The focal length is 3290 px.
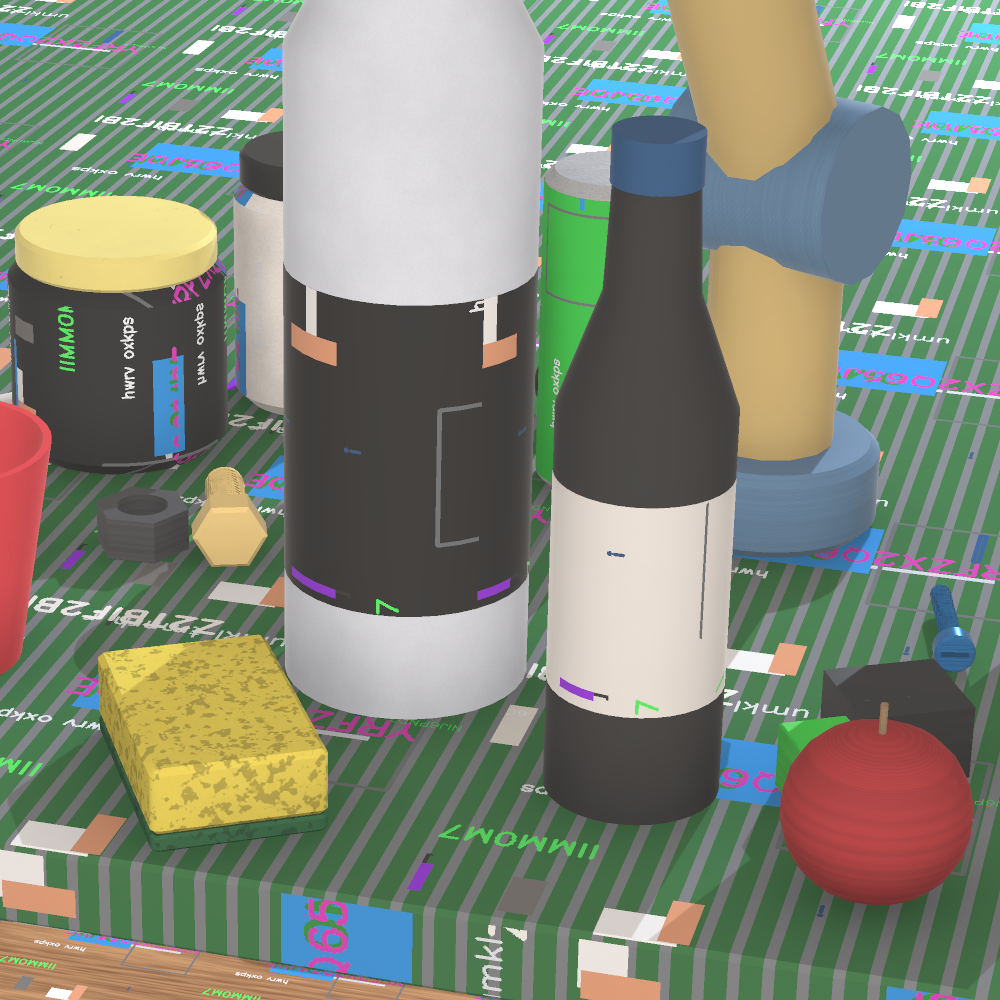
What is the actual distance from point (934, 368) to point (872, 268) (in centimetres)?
22.1

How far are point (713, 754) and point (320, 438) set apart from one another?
17.2cm

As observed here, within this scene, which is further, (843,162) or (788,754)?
(843,162)

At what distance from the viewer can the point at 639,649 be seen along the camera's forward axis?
3.493 ft

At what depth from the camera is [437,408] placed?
1.111m

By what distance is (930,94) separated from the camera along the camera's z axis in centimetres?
187.8

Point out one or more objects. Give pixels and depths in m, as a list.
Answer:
- nut [142,524]: 1.265 m

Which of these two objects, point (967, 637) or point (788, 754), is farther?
point (967, 637)

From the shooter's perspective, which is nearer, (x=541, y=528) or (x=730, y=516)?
(x=730, y=516)

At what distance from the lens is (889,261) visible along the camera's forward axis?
1.613m

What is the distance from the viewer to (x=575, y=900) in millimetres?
1045

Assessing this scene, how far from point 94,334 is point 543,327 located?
0.180m

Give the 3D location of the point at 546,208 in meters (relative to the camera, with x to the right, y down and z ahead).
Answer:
(0.018, -0.116, 1.302)

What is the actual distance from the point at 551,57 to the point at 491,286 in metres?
0.850

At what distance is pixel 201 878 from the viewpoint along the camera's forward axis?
1056 millimetres

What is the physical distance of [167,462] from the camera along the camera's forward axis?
1.349 metres

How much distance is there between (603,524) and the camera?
1.051m

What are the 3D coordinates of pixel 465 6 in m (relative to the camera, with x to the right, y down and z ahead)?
(-0.011, -0.161, 1.070)
